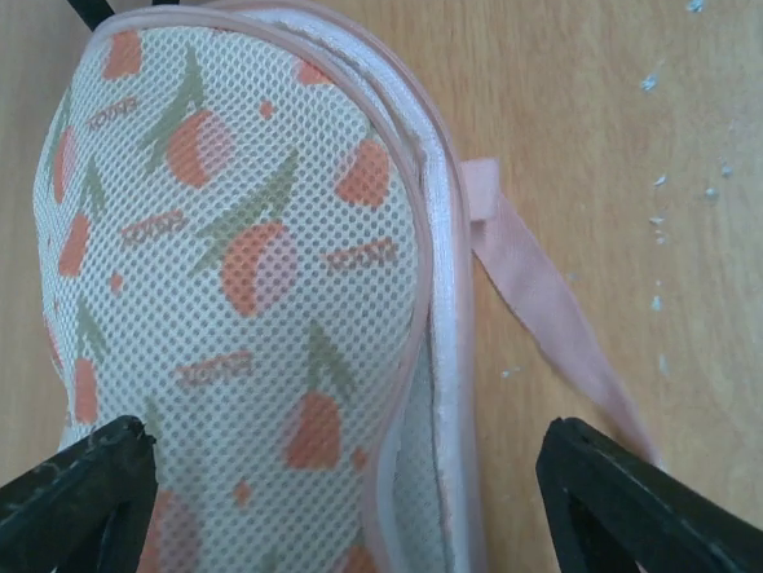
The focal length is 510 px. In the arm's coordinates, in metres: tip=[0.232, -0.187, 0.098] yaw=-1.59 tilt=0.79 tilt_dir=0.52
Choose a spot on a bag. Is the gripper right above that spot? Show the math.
Bag: pixel (261, 211)
Spot straight below the gripper: (452, 419)
Gap right in the image ≈ -0.042 m
Gap up in the image ≈ 0.059 m
Image right, in the arm's axes = (cos(yaw), sin(yaw)) = (cos(-1.59), sin(-1.59)) = (-0.019, -1.000)
Image up, in the arm's axes = (-sin(yaw), cos(yaw)) = (1.000, -0.019)
Move = gap right × image right + gap up × image up = -0.042 × (-0.019, -1.000) + 0.059 × (1.000, -0.019) = (0.060, 0.041) m
Target = tip + move = (0.232, -0.187) + (0.060, 0.041) = (0.292, -0.146) m
Distance to move = √(0.060² + 0.041²) = 0.073 m
Lined up (within 0.02 m)? 0.073 ≥ 0.02, so no
